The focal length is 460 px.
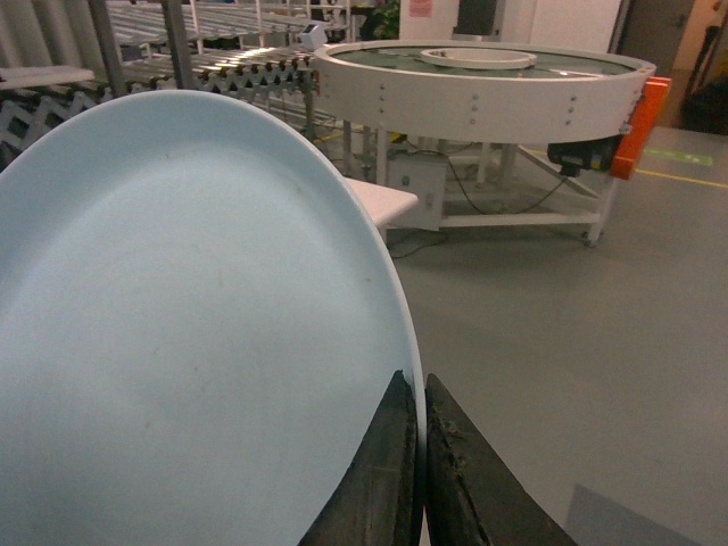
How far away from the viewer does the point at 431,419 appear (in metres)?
0.082

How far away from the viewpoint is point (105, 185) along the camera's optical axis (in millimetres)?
149

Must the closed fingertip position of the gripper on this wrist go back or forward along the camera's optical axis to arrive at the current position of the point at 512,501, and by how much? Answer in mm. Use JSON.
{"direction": "back", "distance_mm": 36}

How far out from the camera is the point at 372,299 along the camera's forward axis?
104 mm

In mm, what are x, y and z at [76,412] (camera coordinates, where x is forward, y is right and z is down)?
(138, -89, 39)

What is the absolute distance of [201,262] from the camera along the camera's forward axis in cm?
13.5

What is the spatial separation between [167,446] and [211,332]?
0.109ft

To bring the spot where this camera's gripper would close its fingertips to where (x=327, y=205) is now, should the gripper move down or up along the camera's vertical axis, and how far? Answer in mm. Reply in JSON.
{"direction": "up", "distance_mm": 43}

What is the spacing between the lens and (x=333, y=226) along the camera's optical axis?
118 mm

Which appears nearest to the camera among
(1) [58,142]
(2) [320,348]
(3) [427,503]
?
(3) [427,503]

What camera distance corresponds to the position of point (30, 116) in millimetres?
1483

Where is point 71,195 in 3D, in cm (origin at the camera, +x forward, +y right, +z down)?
(14.9, -9.8, -2.9)

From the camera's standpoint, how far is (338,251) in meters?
0.118

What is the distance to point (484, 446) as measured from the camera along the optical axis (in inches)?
3.01

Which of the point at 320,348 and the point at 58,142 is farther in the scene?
the point at 58,142

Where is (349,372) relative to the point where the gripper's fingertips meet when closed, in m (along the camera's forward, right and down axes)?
(0.004, -0.014, -0.002)

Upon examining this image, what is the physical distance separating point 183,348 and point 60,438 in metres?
0.050

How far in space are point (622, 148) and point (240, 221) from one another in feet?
7.111

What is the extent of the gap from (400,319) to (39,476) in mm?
122

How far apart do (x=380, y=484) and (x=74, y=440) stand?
11.4 centimetres

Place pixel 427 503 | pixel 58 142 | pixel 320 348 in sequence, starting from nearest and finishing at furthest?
pixel 427 503
pixel 320 348
pixel 58 142

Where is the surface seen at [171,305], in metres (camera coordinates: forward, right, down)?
(0.135, -0.059, 0.007)

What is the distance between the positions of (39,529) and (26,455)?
0.022m

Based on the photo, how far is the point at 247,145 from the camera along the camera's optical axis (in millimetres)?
128

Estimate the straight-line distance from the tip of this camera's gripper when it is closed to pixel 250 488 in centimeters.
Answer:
5.1

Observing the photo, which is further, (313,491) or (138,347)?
(138,347)

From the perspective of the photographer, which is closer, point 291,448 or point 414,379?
point 414,379
